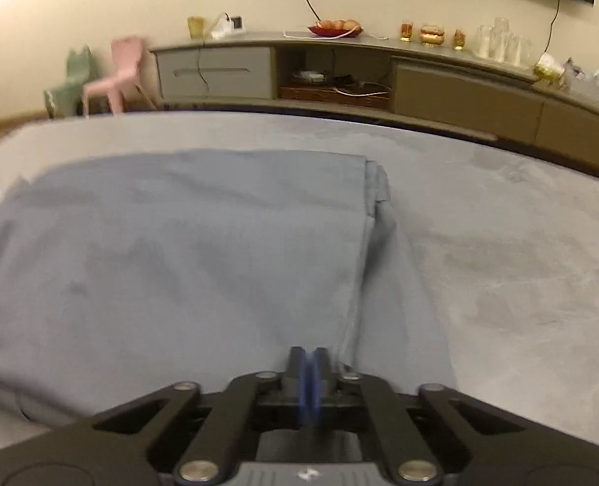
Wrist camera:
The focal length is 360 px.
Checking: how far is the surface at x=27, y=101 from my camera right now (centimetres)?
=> 250.4 cm
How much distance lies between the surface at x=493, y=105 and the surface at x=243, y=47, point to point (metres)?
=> 1.050 m
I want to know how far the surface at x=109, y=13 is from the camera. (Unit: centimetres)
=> 185.9 cm
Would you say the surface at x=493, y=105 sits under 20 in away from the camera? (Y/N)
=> N
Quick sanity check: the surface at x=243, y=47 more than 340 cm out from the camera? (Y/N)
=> N
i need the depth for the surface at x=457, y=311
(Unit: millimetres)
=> 212 mm
